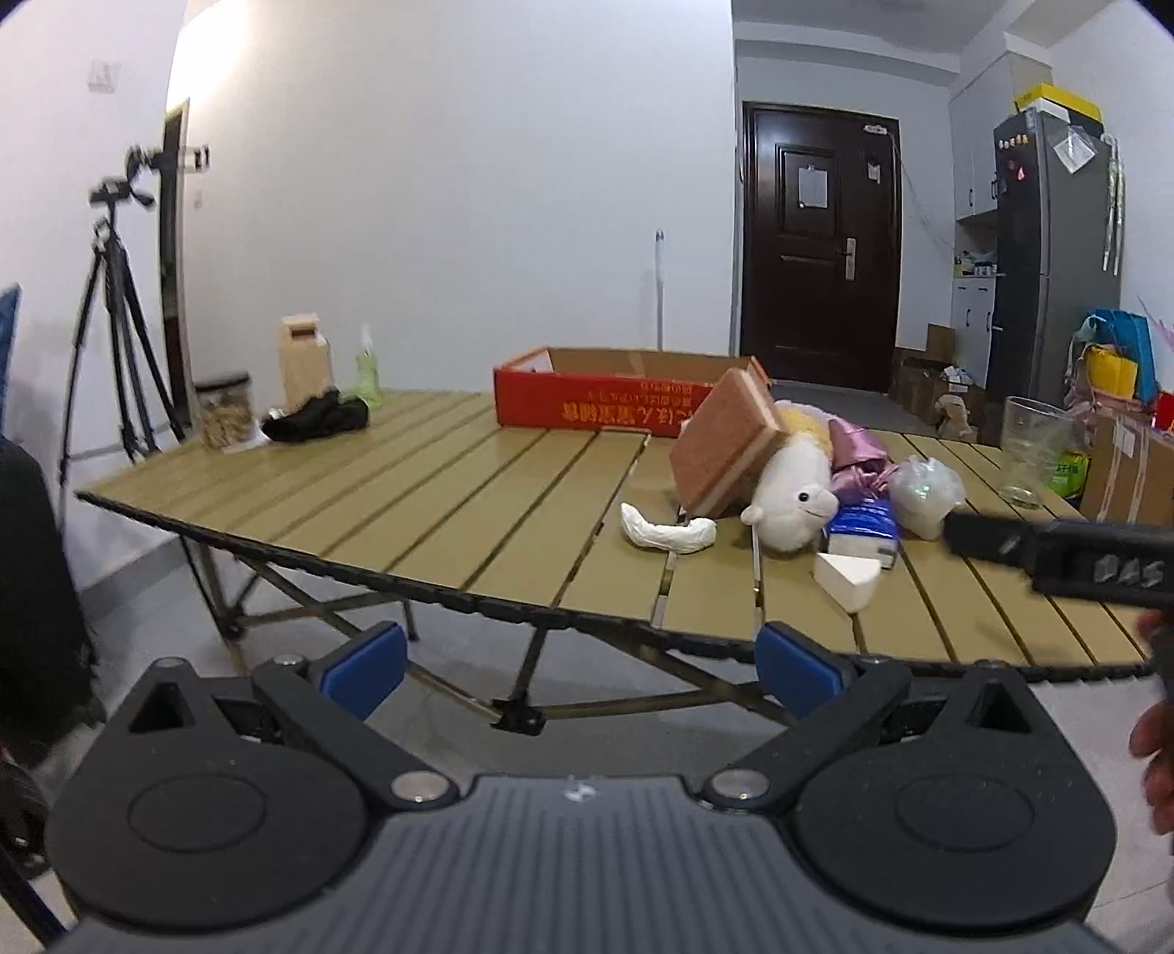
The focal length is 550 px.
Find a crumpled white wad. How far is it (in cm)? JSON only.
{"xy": [667, 530], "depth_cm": 37.1}
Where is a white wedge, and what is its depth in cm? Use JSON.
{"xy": [847, 580], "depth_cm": 30.5}
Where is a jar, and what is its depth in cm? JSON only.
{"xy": [223, 415], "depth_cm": 60.8}
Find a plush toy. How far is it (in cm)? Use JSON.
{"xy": [793, 484], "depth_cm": 35.4}
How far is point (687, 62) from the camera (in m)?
1.421
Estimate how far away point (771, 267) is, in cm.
362.2
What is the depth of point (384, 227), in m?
1.942
